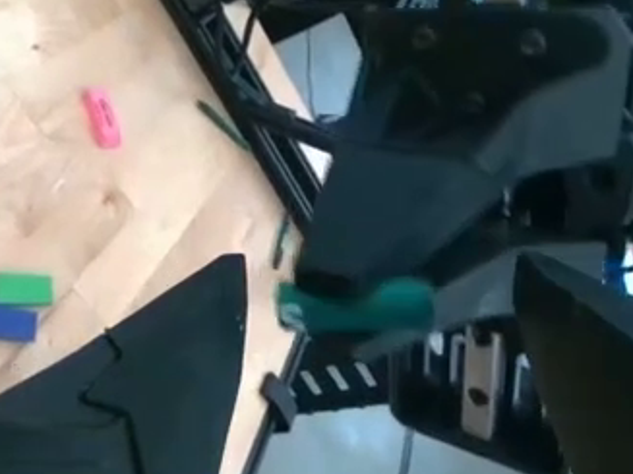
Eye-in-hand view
Distance from the claw tips to the thin green stick at (353, 302) is estimated at 1.2 cm.
